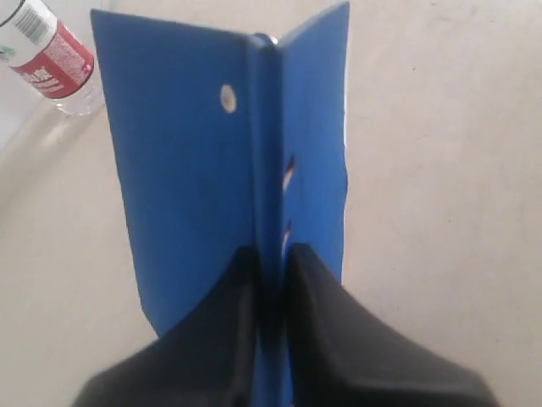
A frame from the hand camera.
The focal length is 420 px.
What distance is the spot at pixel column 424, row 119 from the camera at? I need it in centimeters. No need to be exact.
The spot at pixel column 424, row 119 sits about 34 cm away.
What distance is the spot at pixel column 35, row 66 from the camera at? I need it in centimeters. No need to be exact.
The spot at pixel column 35, row 66 sits about 38 cm away.
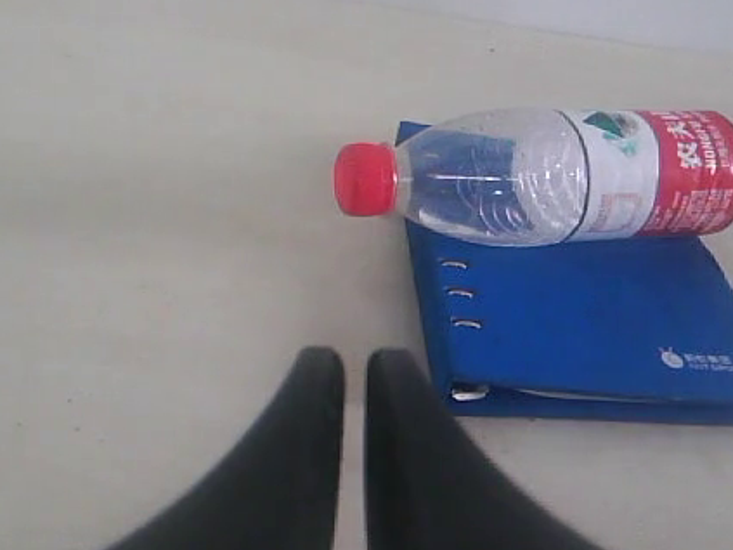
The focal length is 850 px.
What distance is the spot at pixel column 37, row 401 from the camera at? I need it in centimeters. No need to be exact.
The spot at pixel column 37, row 401 sits about 33 cm away.
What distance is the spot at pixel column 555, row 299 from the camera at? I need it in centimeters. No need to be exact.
The spot at pixel column 555, row 299 sits about 38 cm away.
